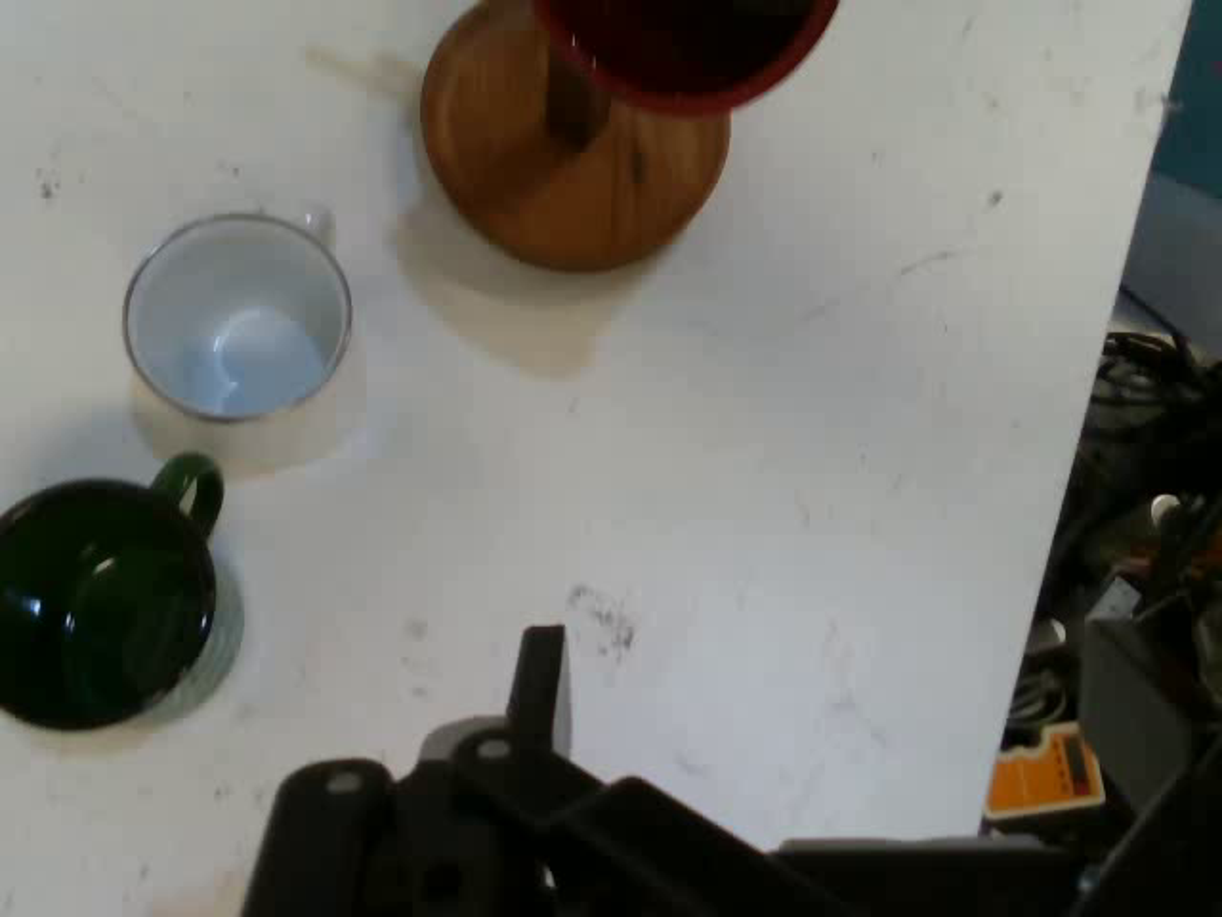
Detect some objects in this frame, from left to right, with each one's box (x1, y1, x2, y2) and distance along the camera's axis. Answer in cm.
- green mug: [0, 453, 223, 730], 48.9 cm
- white mug: [124, 208, 359, 474], 53.4 cm
- wooden mug holder: [420, 0, 731, 271], 54.8 cm

